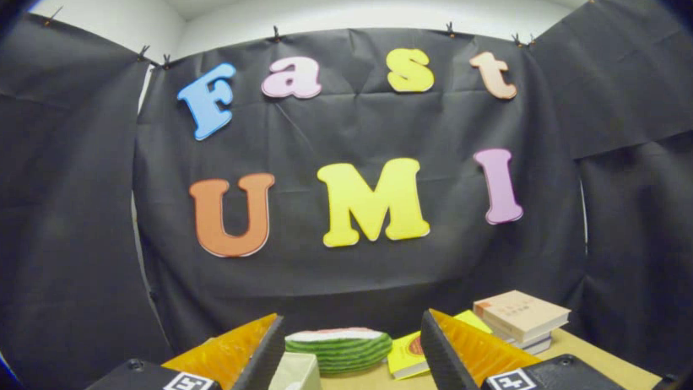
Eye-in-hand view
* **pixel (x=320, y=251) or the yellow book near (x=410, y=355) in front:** the yellow book near (x=410, y=355)
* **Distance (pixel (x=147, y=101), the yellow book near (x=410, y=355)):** 146.9 centimeters
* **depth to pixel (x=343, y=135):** 89.7 centimeters
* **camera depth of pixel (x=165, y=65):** 96.1 centimeters
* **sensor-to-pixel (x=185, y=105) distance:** 96.5 centimeters
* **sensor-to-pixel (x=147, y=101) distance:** 90.4 centimeters
